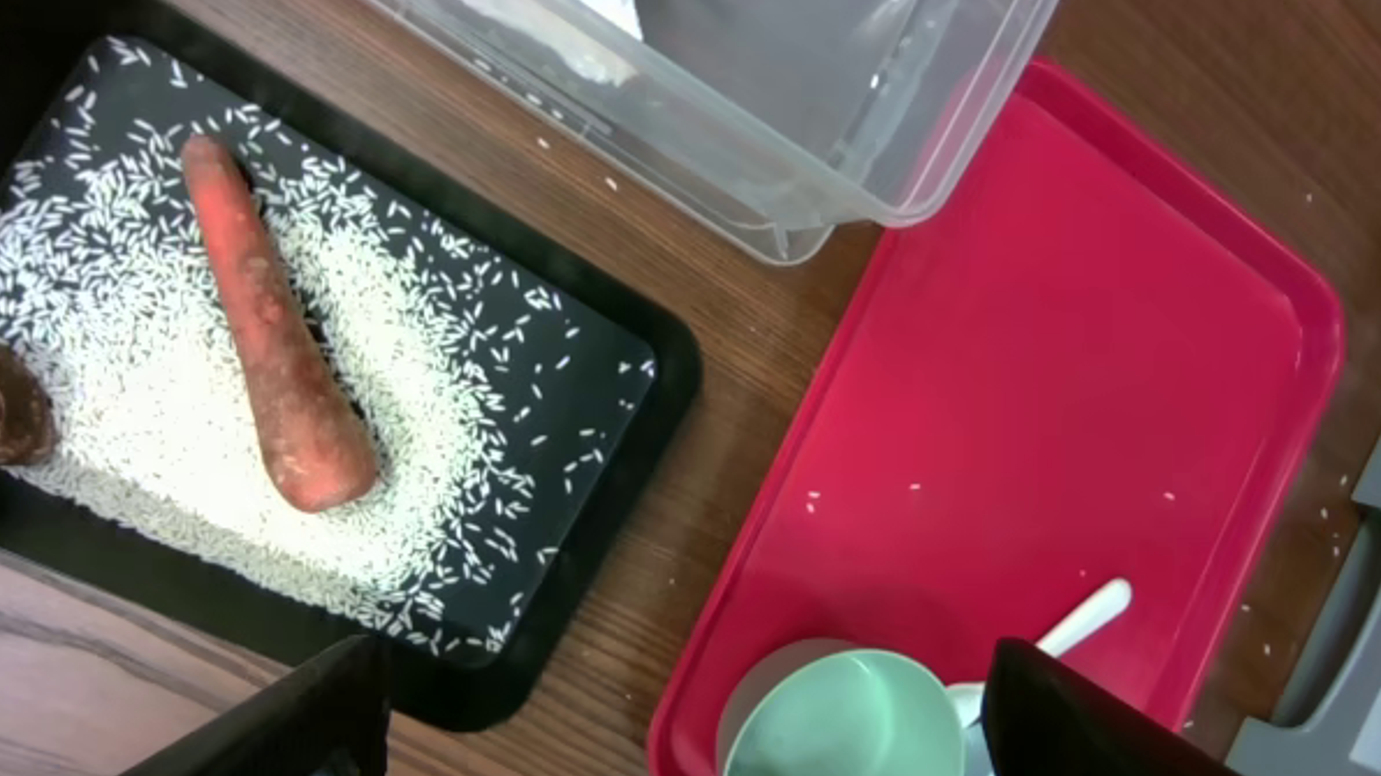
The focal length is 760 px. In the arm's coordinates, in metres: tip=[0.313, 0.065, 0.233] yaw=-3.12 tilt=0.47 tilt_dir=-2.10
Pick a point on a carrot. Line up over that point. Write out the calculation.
Carrot: at (311, 432)
Where the gripper would land: (543, 454)
Gap right in the image ≈ -0.086 m
Gap up in the image ≈ 0.014 m
Image right, in the arm's axes = (cos(yaw), sin(yaw)) = (cos(-3.12), sin(-3.12)) = (-1.000, -0.022)
Image up, in the arm's axes = (-sin(yaw), cos(yaw)) = (0.022, -1.000)
Move = gap right * image right + gap up * image up = -0.086 * (-1.000, -0.022) + 0.014 * (0.022, -1.000) = (0.086, -0.012) m
Target = tip + move = (0.313, 0.065) + (0.086, -0.012) = (0.399, 0.053) m
Distance to move = sqrt(0.086^2 + (-0.012)^2) = 0.087 m
Lined up already (within 0.02 m)? 0.087 >= 0.02, so no
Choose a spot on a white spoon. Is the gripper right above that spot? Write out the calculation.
White spoon: at (1111, 601)
Where the gripper would land: (543, 454)
Gap right in the image ≈ 0.311 m
Gap up in the image ≈ -0.088 m
Image right, in the arm's axes = (cos(yaw), sin(yaw)) = (cos(-3.12), sin(-3.12)) = (-1.000, -0.022)
Image up, in the arm's axes = (-sin(yaw), cos(yaw)) = (0.022, -1.000)
Move = gap right * image right + gap up * image up = 0.311 * (-1.000, -0.022) + (-0.088) * (0.022, -1.000) = (-0.313, 0.081) m
Target = tip + move = (0.313, 0.065) + (-0.313, 0.081) = (0.000, 0.146) m
Distance to move = sqrt((-0.313)^2 + 0.081^2) = 0.323 m
Lined up (within 0.02 m)? 0.323 >= 0.02, so no
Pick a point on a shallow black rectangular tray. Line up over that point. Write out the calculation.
Shallow black rectangular tray: at (24, 38)
Where the gripper would land: (543, 454)
Gap right in the image ≈ -0.177 m
Gap up in the image ≈ 0.149 m
Image right, in the arm's axes = (cos(yaw), sin(yaw)) = (cos(-3.12), sin(-3.12)) = (-1.000, -0.022)
Image up, in the arm's axes = (-sin(yaw), cos(yaw)) = (0.022, -1.000)
Move = gap right * image right + gap up * image up = -0.177 * (-1.000, -0.022) + 0.149 * (0.022, -1.000) = (0.180, -0.145) m
Target = tip + move = (0.313, 0.065) + (0.180, -0.145) = (0.493, -0.080) m
Distance to move = sqrt(0.180^2 + (-0.145)^2) = 0.231 m
Lined up already (within 0.02 m)? 0.231 >= 0.02, so no
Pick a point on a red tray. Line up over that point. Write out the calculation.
Red tray: at (1048, 441)
Where the gripper would land: (543, 454)
Gap right in the image ≈ 0.266 m
Gap up in the image ≈ 0.002 m
Image right, in the arm's axes = (cos(yaw), sin(yaw)) = (cos(-3.12), sin(-3.12)) = (-1.000, -0.022)
Image up, in the arm's axes = (-sin(yaw), cos(yaw)) = (0.022, -1.000)
Move = gap right * image right + gap up * image up = 0.266 * (-1.000, -0.022) + 0.002 * (0.022, -1.000) = (-0.266, -0.008) m
Target = tip + move = (0.313, 0.065) + (-0.266, -0.008) = (0.047, 0.057) m
Distance to move = sqrt((-0.266)^2 + (-0.008)^2) = 0.266 m
Lined up already (within 0.02 m)? 0.266 >= 0.02, so no
